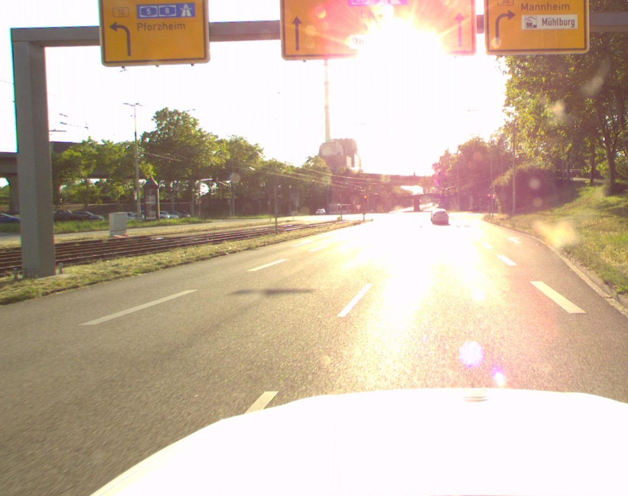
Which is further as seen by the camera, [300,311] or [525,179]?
[525,179]

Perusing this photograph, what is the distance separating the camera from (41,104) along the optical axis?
1336 centimetres

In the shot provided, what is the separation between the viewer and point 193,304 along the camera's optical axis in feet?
29.2

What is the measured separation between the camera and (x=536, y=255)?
14.0 m

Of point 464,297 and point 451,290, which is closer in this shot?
point 464,297

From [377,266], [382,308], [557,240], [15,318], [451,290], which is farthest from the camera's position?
[557,240]

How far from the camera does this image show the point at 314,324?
6.79m

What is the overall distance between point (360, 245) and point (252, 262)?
19.7 feet

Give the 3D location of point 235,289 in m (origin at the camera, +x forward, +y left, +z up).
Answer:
(10.53, 1.43, -0.80)

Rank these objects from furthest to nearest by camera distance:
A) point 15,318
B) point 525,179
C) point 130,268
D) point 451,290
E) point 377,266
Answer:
1. point 525,179
2. point 130,268
3. point 377,266
4. point 15,318
5. point 451,290

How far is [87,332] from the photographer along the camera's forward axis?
7542 millimetres

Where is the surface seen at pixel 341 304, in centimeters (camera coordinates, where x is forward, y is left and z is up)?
(801, -53, -90)

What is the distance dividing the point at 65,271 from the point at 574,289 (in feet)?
41.1

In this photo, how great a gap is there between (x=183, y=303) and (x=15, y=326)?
2154mm

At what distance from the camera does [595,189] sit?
137 ft

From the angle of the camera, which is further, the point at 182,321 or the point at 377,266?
the point at 377,266

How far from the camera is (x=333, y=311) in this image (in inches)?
295

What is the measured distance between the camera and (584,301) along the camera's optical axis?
6866 millimetres

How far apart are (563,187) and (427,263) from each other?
4904cm

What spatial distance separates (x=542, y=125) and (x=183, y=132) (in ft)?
205

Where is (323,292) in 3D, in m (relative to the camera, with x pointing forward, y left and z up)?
(9.26, -0.27, -0.81)

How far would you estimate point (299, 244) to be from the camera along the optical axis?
23.5 m

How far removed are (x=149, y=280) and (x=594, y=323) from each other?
35.7 ft
